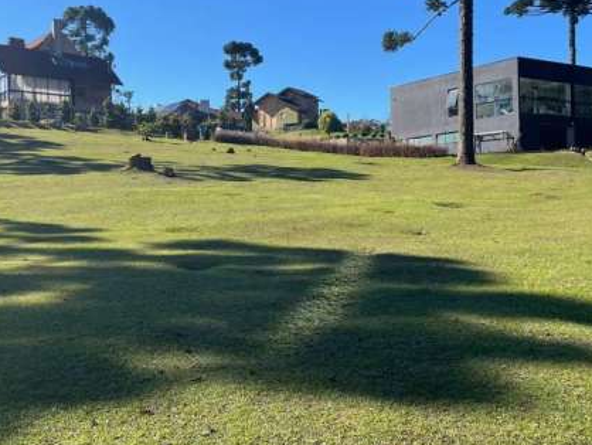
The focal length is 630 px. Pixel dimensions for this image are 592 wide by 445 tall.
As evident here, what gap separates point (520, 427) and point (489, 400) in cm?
23

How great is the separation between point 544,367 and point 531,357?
0.13m

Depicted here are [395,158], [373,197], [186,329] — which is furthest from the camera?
[395,158]

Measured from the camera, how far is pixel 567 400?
2.49 m

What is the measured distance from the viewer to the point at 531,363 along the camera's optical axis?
9.40 ft

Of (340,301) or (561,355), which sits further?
(340,301)

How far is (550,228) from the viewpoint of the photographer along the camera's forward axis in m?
6.76

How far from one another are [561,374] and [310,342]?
3.62 feet

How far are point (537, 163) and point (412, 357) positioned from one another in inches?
765

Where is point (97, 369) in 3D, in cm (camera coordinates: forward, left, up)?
(273, 88, -65)

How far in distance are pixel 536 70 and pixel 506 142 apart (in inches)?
153

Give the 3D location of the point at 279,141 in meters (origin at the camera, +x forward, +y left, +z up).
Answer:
(28.59, 0.76, 3.72)

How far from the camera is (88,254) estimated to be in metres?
5.26

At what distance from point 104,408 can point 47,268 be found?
2.69m

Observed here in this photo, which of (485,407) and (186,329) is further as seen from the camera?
(186,329)

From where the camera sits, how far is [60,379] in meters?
2.61

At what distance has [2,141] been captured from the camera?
22966 mm

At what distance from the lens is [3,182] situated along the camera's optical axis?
480 inches

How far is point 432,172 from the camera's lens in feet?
52.4

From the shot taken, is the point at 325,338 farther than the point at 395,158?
No

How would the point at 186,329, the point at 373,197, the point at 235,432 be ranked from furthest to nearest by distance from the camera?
the point at 373,197
the point at 186,329
the point at 235,432

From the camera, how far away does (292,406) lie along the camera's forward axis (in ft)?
7.91

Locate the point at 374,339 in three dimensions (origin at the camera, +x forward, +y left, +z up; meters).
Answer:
(3.17, -0.39, -0.58)
